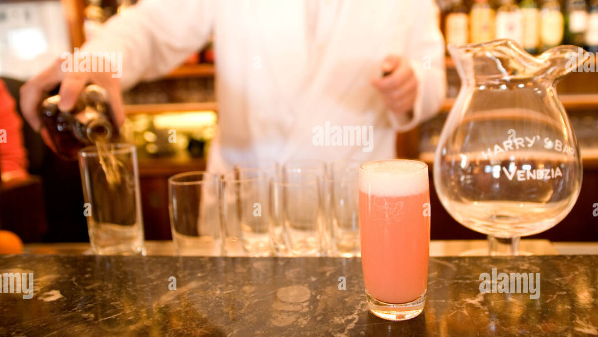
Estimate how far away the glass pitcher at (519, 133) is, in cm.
86.7
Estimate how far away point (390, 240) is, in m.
0.669
